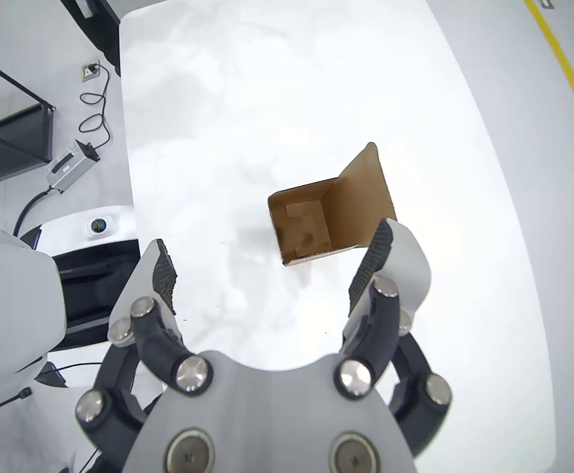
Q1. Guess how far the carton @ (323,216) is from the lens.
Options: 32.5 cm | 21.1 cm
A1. 32.5 cm

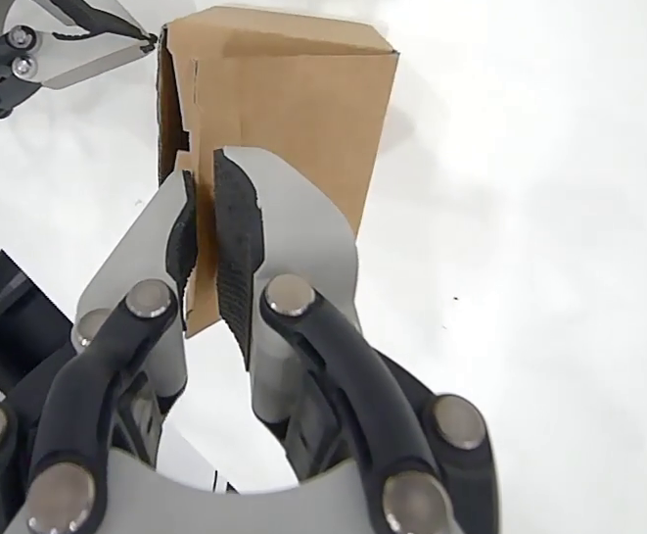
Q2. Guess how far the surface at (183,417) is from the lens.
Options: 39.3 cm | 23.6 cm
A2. 39.3 cm

